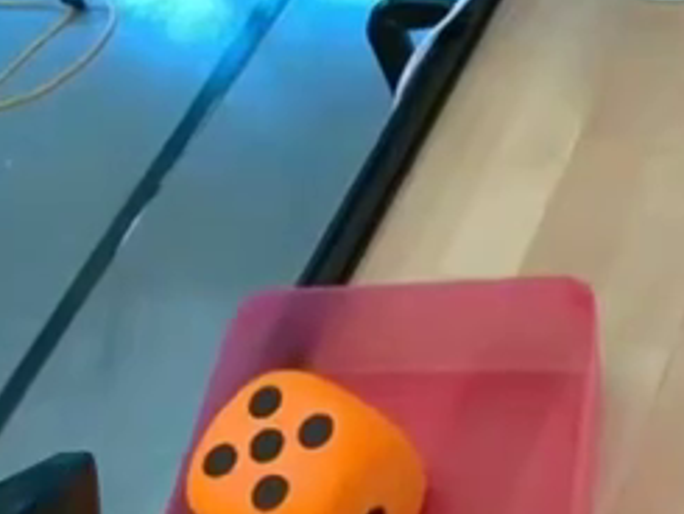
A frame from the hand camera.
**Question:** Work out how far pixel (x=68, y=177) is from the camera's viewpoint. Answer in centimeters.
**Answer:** That's 244.3 centimeters.

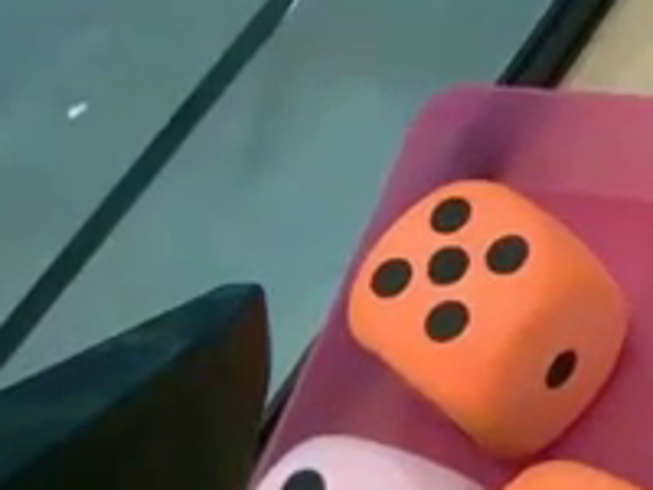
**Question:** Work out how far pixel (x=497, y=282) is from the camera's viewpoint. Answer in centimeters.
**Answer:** That's 39.1 centimeters.

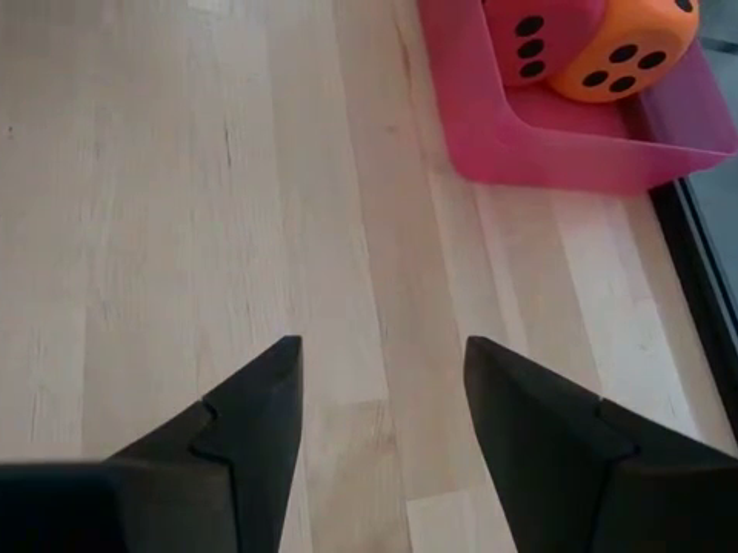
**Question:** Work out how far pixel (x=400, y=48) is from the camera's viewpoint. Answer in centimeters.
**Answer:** That's 34.4 centimeters.

